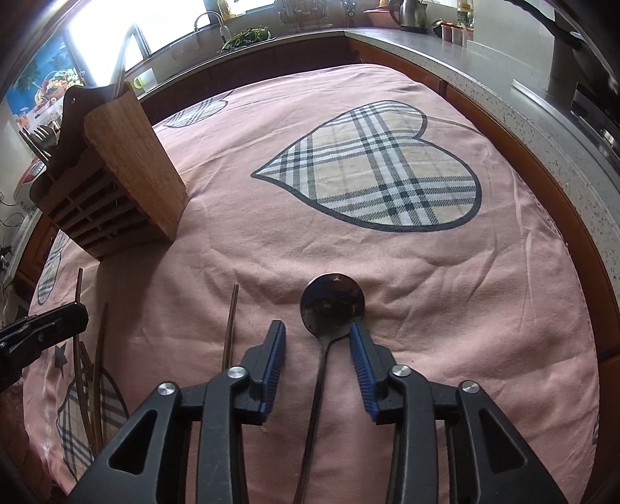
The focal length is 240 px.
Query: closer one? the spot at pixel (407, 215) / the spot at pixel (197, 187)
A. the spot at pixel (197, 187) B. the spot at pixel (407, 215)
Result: B
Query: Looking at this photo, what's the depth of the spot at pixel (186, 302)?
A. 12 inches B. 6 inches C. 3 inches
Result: B
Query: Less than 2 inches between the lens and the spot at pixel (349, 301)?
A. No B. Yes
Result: A
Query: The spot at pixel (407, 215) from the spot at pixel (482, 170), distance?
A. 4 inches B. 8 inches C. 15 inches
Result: A
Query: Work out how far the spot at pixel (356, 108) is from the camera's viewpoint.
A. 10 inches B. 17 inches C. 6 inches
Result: A
